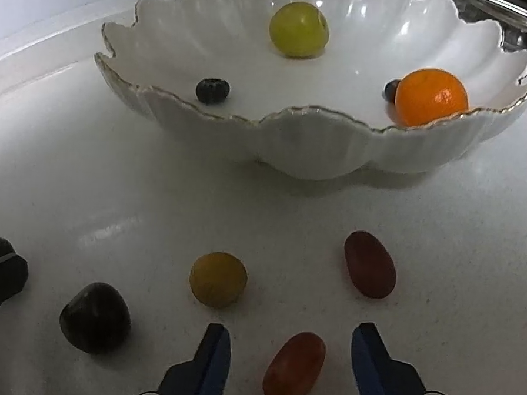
> Assuming identical actual sizes, which would cover more pixels: the green round fruit near column 296, row 28 or the dark red oval fruit near column 372, row 270? Return JSON.
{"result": "the dark red oval fruit"}
> With sorted(objs, key=lambda o: -o.x), would the dark red oval fruit near column 372, row 270 appear after or before a detection at the image's centre column? Return JSON.
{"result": "before"}
> After rotating the image 180 degrees, would the dark red oval fruit near column 372, row 270 be shown lower than the green round fruit near column 296, row 28? Return JSON.
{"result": "no"}
